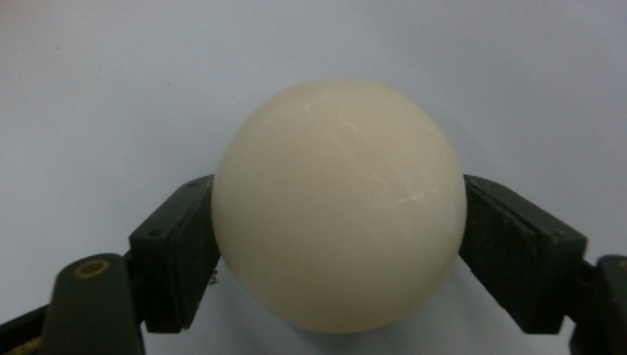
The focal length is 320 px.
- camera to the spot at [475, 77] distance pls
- Around 11.0 centimetres.
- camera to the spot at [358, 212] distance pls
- Around 6.9 centimetres.
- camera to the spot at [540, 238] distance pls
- Around 6.4 centimetres.
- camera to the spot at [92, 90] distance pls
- Around 11.5 centimetres.
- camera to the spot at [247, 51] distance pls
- Around 11.4 centimetres.
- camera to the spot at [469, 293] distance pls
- Around 10.6 centimetres.
